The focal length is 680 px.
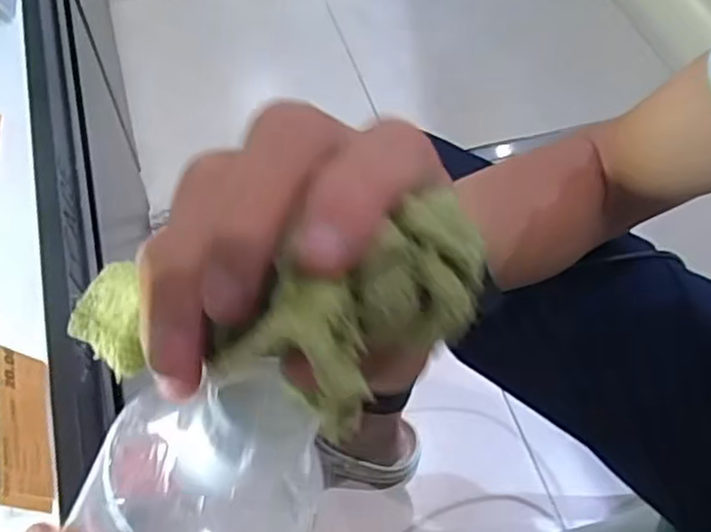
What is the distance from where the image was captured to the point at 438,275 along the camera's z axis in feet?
0.495

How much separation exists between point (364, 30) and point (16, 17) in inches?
34.22

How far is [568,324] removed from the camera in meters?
0.458

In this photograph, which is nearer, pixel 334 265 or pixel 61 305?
pixel 334 265

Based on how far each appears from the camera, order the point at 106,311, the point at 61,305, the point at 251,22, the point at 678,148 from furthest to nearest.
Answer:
the point at 251,22, the point at 61,305, the point at 678,148, the point at 106,311

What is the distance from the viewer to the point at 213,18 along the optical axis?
4.446 ft

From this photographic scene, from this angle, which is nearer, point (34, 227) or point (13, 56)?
point (34, 227)

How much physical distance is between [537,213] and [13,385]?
0.957ft

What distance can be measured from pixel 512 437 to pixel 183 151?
843mm

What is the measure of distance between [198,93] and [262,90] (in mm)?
124

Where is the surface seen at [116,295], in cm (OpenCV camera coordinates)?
(-7.4, 0.9, 21.7)

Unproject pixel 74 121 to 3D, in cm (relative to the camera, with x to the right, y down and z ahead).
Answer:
(-23.8, -12.4, 59.0)

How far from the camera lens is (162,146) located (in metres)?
1.364

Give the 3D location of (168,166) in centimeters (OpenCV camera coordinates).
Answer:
(-35.8, -19.3, 132.8)

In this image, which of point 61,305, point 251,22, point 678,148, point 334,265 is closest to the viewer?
point 334,265

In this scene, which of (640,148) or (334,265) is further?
(640,148)

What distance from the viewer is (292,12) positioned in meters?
1.354

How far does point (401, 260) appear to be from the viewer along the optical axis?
14.8cm

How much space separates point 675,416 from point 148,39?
3.934ft

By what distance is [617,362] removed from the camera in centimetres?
46.8

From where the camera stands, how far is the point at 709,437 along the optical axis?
464 mm

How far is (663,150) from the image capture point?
0.345 meters
